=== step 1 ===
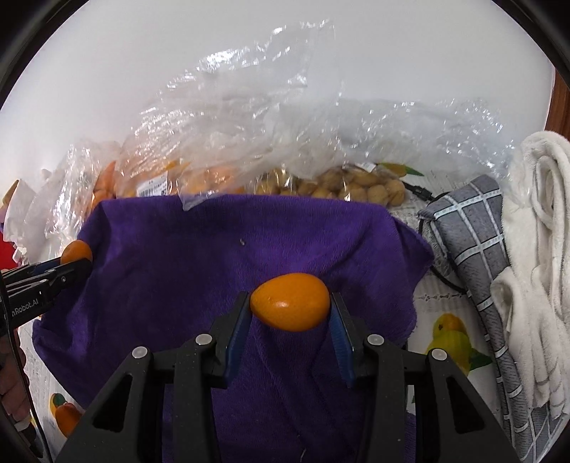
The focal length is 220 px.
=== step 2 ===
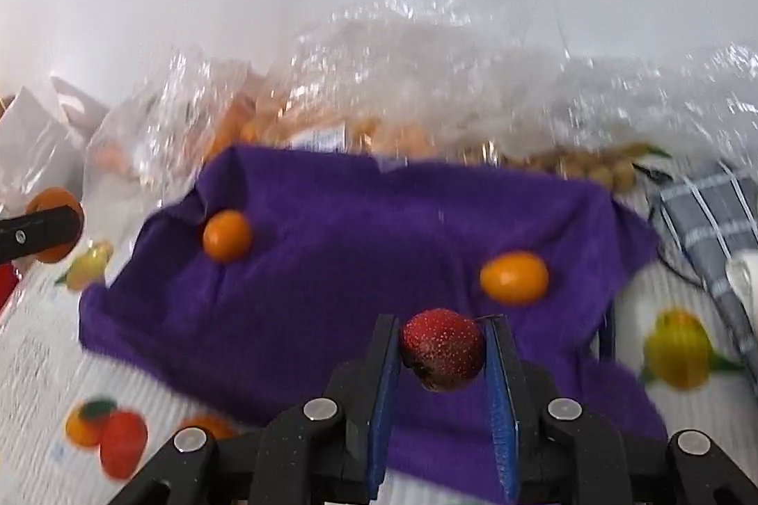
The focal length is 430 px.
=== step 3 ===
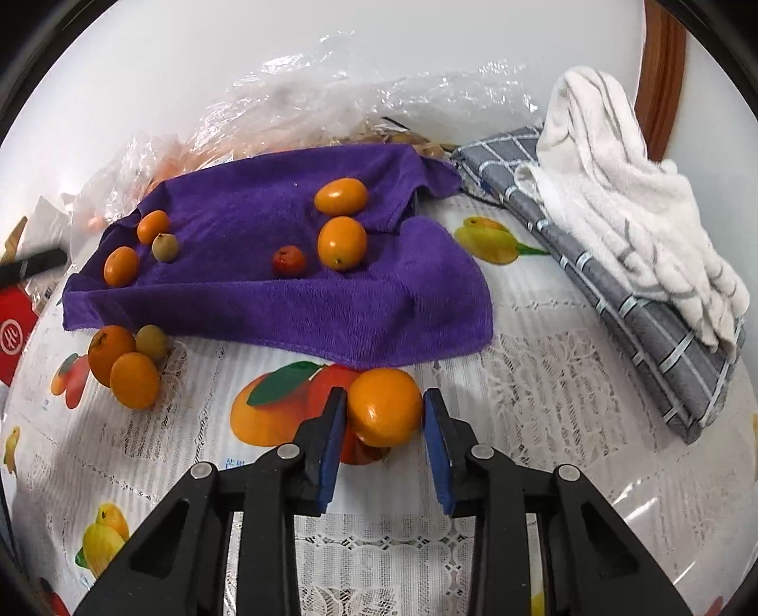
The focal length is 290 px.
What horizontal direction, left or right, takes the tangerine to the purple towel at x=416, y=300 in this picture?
right

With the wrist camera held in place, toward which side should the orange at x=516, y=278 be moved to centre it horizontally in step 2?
left

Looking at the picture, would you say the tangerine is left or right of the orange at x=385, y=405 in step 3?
left

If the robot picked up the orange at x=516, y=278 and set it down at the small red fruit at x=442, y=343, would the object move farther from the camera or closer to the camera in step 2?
closer

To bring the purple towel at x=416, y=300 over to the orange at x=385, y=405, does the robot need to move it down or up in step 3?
down

